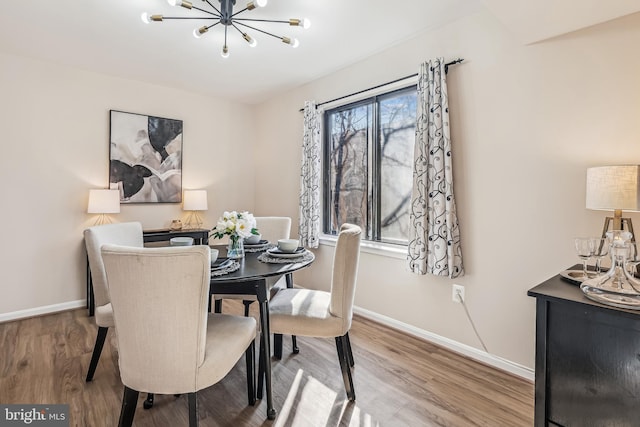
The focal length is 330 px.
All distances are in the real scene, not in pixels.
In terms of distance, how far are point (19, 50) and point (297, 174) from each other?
9.17 ft

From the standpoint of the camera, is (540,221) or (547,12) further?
(540,221)

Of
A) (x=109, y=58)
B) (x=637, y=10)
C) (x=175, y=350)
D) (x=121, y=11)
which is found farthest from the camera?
(x=109, y=58)

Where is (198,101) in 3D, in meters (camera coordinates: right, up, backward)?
(-1.54, 1.42, -4.17)

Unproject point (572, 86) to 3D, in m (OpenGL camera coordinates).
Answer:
(1.45, 0.73, -1.89)

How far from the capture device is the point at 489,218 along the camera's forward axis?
2.25 m

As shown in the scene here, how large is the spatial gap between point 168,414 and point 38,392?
843 mm

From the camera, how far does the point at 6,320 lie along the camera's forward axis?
120 inches

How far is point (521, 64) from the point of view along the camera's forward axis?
2.07 m

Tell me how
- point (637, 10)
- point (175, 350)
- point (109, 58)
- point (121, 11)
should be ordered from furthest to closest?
point (109, 58)
point (121, 11)
point (637, 10)
point (175, 350)

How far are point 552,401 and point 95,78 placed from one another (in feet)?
14.7

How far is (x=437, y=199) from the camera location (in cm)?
235

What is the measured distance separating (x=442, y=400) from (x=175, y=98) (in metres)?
4.06

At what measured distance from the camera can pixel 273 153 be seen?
14.1 feet

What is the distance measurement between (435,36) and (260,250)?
2.08 m

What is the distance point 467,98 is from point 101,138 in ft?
11.7

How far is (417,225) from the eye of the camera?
2473 millimetres

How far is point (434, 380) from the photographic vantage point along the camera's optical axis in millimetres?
2047

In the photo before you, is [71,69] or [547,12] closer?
[547,12]

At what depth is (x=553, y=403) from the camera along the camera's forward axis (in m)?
1.29

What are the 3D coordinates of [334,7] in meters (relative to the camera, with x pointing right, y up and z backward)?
(0.10, 1.40, -2.23)

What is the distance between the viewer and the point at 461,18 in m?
2.34
